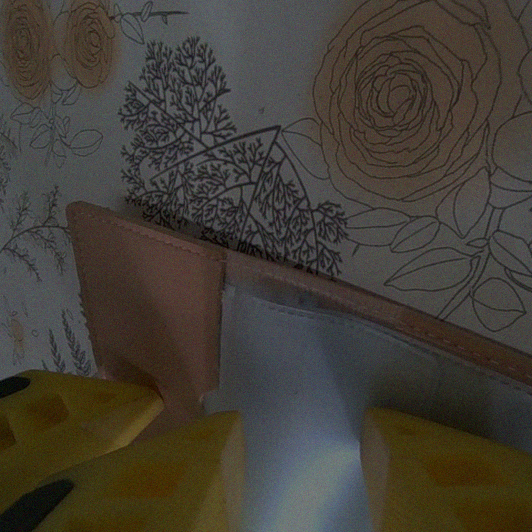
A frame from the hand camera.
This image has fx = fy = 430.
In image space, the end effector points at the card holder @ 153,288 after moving up.
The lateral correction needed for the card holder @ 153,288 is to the left.
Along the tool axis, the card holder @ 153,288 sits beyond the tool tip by 39 millimeters.
